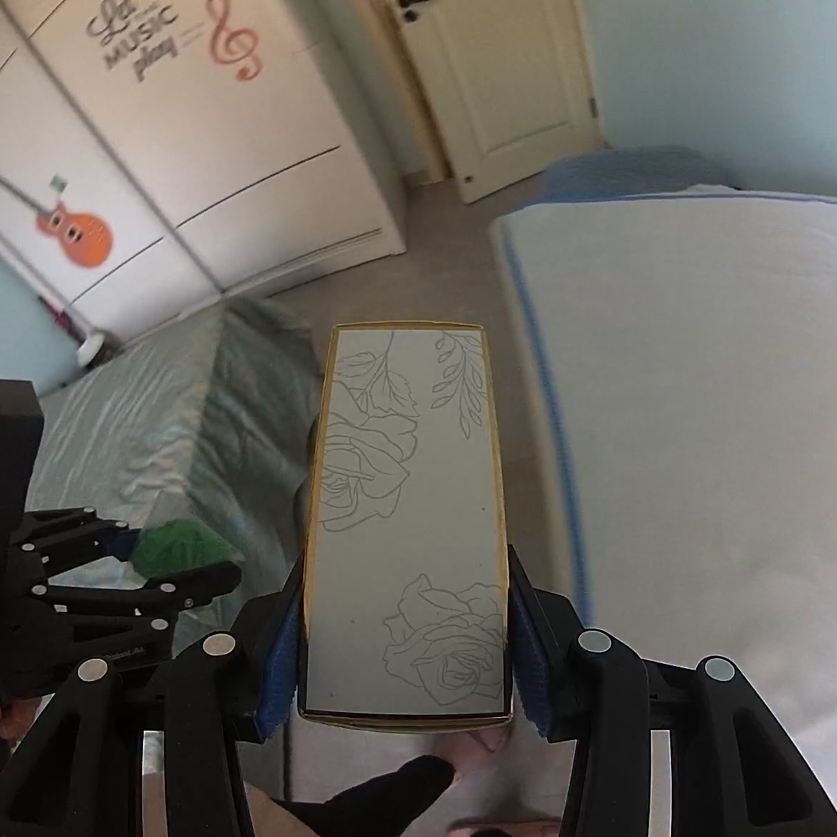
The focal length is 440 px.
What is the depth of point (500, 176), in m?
1.549
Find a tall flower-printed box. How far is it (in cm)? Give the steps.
Location: (407, 522)
Edges: (308, 529), (505, 525)
Size in the image = √((505 − 308)² + (529 − 525)²) = 197 px
True size ≈ 4.7 cm
Depth = focal length × true size / size in the image = 440 × 4.7 / 197 = 10.5 cm
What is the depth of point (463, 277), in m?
1.391
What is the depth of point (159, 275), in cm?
159.2
